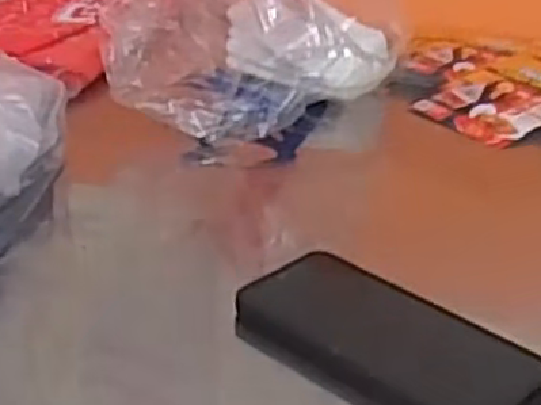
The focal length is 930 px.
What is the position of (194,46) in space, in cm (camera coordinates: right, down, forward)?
(-7.0, -14.4, 86.0)

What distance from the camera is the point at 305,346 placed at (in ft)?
1.598

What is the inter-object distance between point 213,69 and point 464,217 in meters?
0.252

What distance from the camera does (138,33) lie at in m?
0.748

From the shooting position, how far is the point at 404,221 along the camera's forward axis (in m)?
0.718

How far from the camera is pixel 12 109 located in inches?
23.48

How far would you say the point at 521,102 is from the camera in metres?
0.805

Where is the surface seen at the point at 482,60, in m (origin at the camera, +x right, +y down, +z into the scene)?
(0.199, -0.134, 0.892)

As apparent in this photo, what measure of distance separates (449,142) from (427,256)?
121 mm

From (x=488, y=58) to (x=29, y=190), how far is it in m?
0.476

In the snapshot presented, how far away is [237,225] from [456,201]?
180 mm

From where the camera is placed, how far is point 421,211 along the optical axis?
72.2cm

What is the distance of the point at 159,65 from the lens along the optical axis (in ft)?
2.541

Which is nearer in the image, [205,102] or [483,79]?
[205,102]

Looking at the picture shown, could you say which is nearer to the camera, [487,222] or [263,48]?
[487,222]

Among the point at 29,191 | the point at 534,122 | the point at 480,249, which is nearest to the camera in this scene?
the point at 29,191

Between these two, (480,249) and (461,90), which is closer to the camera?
(480,249)

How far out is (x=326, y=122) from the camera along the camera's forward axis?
0.818 metres

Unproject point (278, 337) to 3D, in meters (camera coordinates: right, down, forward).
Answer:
(0.004, 0.072, 0.498)

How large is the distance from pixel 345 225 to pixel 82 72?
0.280 metres

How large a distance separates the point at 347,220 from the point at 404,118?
127 mm

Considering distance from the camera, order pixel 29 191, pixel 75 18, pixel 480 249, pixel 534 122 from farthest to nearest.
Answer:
pixel 75 18
pixel 534 122
pixel 480 249
pixel 29 191

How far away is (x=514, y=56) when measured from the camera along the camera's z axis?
900mm
